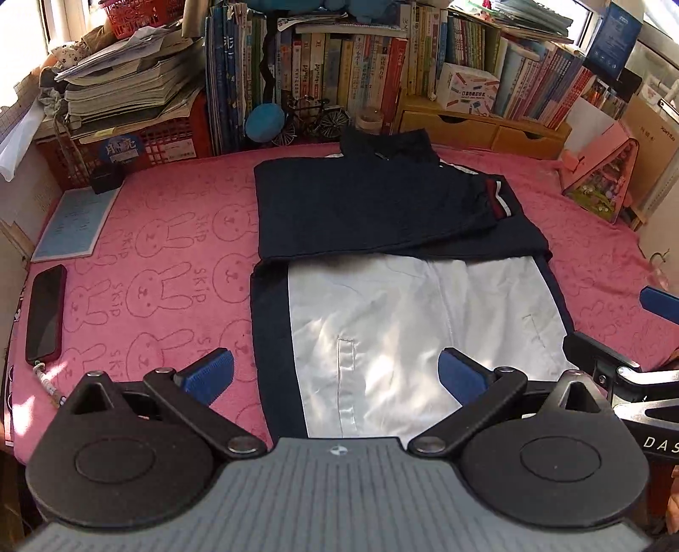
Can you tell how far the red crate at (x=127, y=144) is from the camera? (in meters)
0.463 meters

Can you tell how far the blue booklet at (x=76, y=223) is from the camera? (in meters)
0.429 meters

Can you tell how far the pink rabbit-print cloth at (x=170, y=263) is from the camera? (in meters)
0.405 meters

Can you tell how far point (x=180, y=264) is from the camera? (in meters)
0.405 meters

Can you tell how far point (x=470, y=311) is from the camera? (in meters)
0.392 meters

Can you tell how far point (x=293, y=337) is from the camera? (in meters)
0.347 meters

